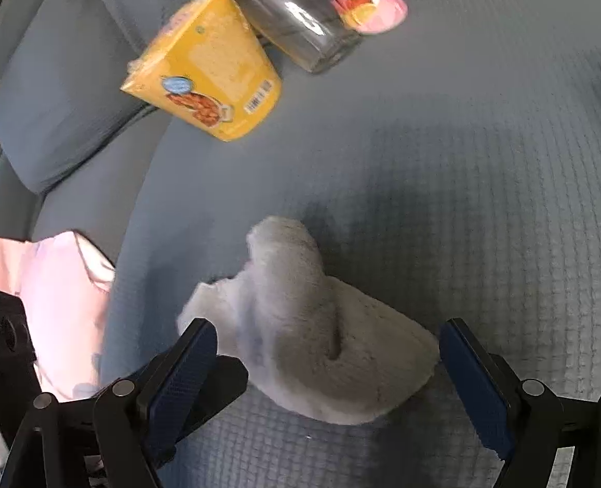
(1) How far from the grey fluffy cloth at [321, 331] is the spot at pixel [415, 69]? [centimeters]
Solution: Approximately 18.2 centimeters
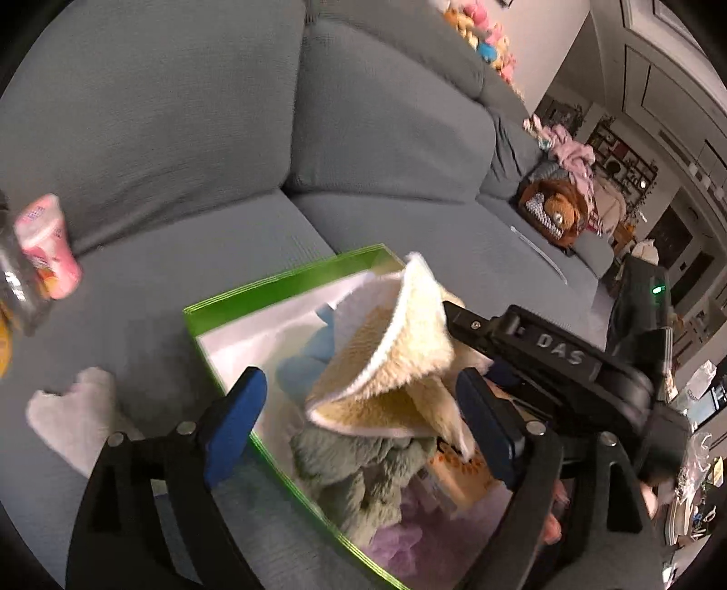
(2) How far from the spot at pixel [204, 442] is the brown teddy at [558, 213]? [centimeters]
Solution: Approximately 121.3 centimeters
